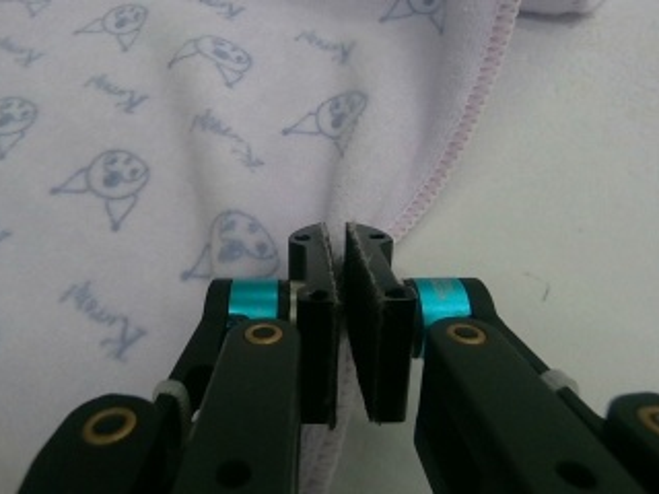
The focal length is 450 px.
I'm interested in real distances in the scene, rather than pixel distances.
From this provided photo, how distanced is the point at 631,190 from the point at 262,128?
107 millimetres

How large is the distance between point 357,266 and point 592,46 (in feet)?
0.434

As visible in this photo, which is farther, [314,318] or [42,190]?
[42,190]

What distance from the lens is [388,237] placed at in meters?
0.094

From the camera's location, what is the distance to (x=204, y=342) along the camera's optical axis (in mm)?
73

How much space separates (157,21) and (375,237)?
0.140m

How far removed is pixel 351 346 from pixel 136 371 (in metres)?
0.052

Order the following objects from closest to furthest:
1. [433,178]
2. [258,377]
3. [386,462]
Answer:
[258,377]
[386,462]
[433,178]

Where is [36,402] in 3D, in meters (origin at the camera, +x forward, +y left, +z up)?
(0.099, 0.069, -0.037)

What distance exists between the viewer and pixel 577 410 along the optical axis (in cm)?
6.4

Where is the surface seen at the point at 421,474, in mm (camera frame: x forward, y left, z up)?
(90, -18, -45)

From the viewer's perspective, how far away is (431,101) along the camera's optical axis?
0.140 meters

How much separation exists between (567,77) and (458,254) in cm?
8.0

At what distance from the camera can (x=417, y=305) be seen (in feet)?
0.263

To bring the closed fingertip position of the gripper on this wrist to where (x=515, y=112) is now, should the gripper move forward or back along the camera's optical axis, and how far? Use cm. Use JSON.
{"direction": "forward", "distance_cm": 3.2}

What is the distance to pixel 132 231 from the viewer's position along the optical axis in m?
0.122

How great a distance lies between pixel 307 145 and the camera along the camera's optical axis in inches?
5.44

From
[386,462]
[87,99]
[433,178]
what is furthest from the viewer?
[87,99]

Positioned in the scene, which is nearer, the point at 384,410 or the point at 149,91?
the point at 384,410

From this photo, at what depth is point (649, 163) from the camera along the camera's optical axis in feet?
0.443

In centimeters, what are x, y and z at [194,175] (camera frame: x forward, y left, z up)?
(13.2, 4.1, 2.1)

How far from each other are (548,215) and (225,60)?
117mm

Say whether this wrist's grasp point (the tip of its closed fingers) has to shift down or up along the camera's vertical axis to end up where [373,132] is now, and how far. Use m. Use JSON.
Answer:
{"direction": "up", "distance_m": 0.038}

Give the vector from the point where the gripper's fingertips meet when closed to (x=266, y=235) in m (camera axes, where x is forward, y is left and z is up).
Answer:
(0.009, 0.016, 0.009)

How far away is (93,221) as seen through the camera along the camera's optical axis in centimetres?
12.4

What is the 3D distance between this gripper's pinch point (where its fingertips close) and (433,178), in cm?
3.7
